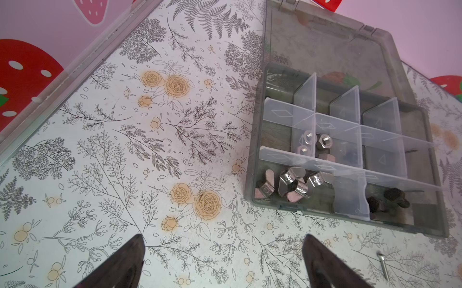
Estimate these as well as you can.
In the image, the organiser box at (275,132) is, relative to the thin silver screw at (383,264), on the left.
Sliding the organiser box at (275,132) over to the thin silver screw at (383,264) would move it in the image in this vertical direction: down.
